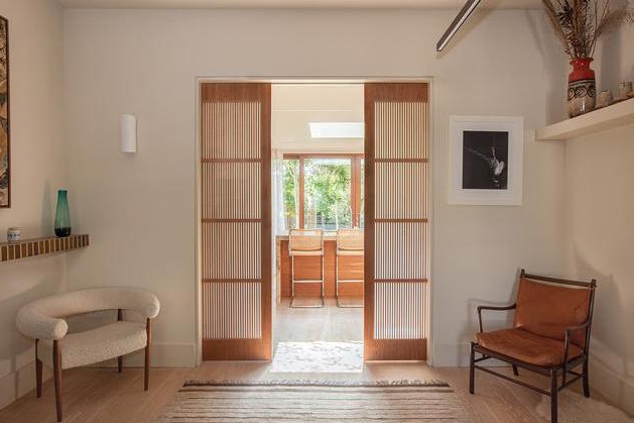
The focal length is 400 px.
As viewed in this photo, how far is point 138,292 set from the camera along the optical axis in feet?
9.90

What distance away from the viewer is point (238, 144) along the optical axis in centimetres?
333

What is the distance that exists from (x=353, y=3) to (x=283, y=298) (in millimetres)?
3860

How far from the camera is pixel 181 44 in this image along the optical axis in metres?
3.21

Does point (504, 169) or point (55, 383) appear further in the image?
point (504, 169)

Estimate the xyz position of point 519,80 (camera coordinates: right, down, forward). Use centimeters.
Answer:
(162, -105, 323)

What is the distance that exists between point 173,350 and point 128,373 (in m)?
0.36

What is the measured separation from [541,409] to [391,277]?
1342 mm

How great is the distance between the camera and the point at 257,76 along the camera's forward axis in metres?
3.22

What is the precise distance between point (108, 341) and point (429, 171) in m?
2.66

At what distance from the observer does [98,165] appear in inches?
127

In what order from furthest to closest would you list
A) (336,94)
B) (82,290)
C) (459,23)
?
(336,94), (82,290), (459,23)

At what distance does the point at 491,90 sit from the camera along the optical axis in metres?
3.23

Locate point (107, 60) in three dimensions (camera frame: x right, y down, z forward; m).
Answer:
(-1.68, -1.21, 3.20)

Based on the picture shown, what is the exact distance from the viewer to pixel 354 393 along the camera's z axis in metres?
2.82

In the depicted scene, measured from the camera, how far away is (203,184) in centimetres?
334

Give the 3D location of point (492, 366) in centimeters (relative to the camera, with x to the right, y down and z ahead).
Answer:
(141, 125, 326)

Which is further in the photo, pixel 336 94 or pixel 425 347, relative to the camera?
pixel 336 94

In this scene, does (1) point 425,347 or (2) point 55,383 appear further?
(1) point 425,347

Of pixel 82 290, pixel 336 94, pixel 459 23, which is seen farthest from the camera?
pixel 336 94

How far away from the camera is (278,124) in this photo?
5.91m

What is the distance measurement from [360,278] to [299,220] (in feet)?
5.88

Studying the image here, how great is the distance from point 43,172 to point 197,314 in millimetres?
1573
